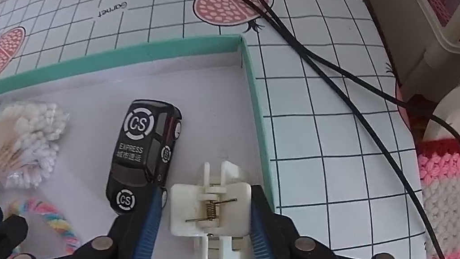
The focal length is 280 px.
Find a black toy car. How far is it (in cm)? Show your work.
Position in the image: (149, 134)
Endpoints: (114, 149), (168, 165)
Size in pixels = √((168 - 114)² + (165 - 149)²) = 56 px
Actual size ≈ 3.2 cm
Depth = focal length · actual size / size in pixels = 280 · 3.2 / 56 = 16.0 cm
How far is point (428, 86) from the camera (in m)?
0.215
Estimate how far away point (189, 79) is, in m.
0.192
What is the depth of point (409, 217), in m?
0.133
